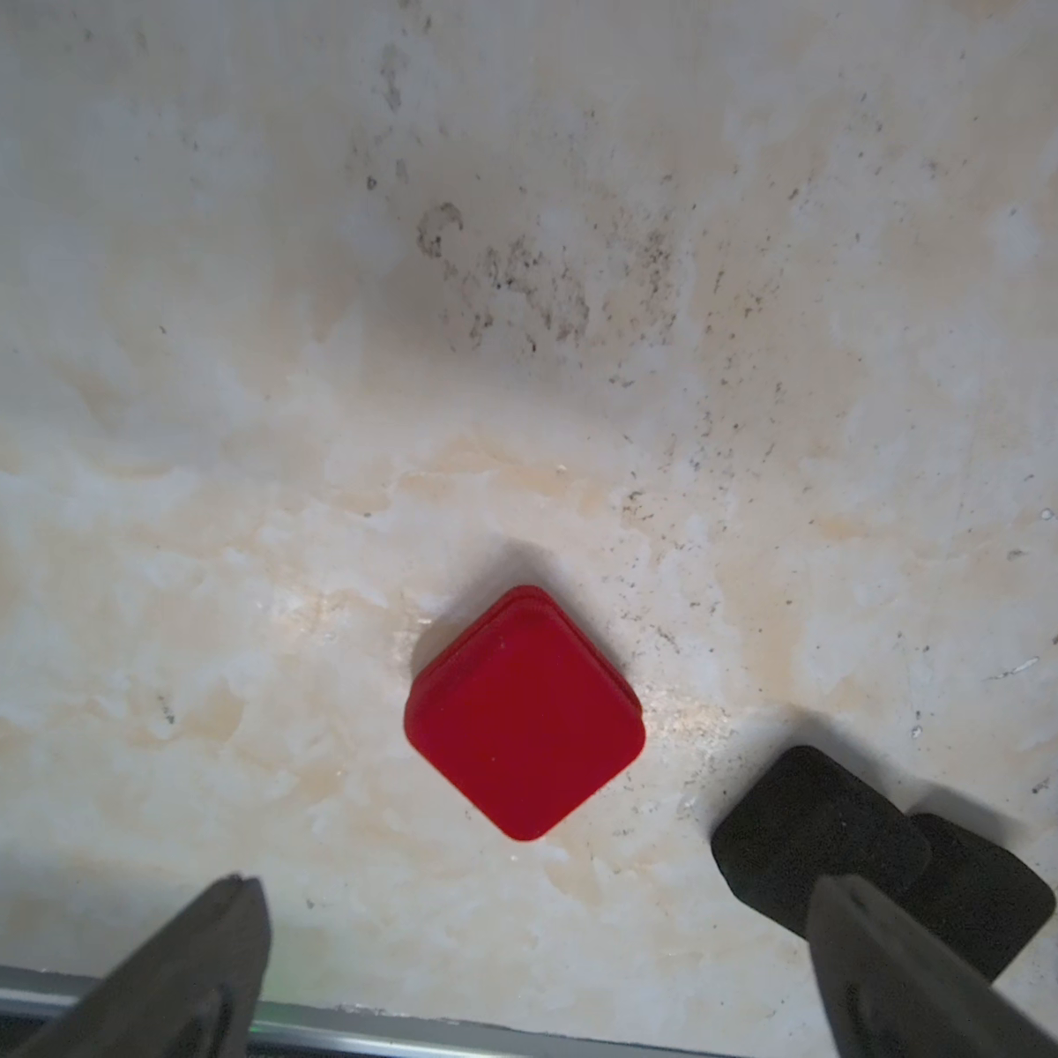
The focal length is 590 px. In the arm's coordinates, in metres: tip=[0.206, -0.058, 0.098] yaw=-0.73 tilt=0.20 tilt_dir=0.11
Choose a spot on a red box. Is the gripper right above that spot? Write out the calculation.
Red box: pixel (520, 707)
Going straight down, the gripper lands at: (484, 674)
Offset right in the picture ≈ 0.010 m
Offset up in the picture ≈ -0.010 m
Picture right, in the arm's axes = (cos(yaw), sin(yaw)) = (cos(-0.73), sin(-0.73)) = (0.745, -0.667)
Picture up, in the arm's axes = (-sin(yaw), cos(yaw)) = (0.667, 0.745)
Move = offset right * picture right + offset up * picture up = 0.010 * (0.745, -0.667) + (-0.010) * (0.667, 0.745) = (0.001, -0.014) m
Goal = tip + move = (0.206, -0.058) + (0.001, -0.014) = (0.207, -0.072) m
Length of the move = sqrt(0.001^2 + (-0.014)^2) = 0.014 m
Lined up (within 0.02 m)? 0.014 < 0.02, so yes
